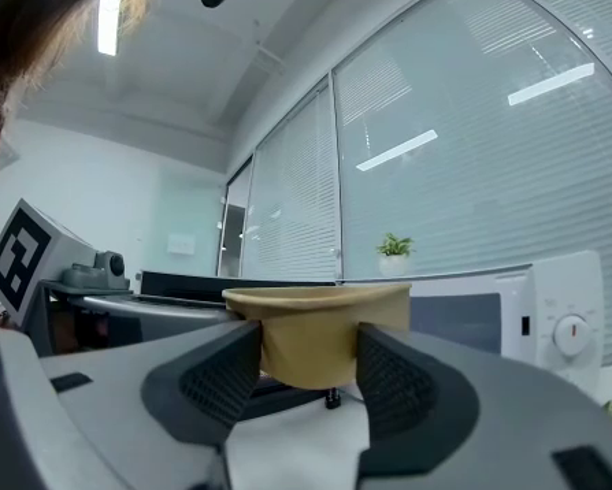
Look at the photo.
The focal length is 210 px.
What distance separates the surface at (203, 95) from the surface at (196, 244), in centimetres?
198 centimetres

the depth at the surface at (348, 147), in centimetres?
88 centimetres

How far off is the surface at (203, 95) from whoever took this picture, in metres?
2.16 metres

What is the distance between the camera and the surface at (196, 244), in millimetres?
2251 millimetres

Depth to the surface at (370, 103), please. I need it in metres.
0.79 metres

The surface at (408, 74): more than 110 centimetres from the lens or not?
No

